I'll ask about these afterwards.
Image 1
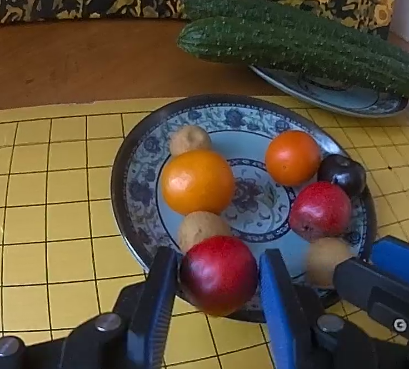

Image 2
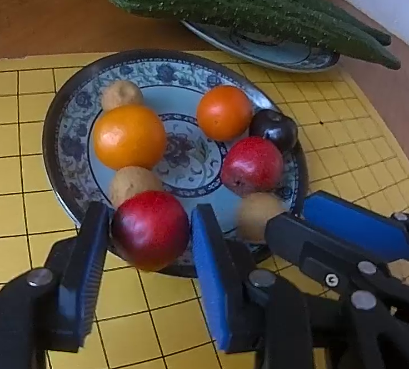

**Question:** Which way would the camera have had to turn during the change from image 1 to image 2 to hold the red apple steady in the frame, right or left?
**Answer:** left

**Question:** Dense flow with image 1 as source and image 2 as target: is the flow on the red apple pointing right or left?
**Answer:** left

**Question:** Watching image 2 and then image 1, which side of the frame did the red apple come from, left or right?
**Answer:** left

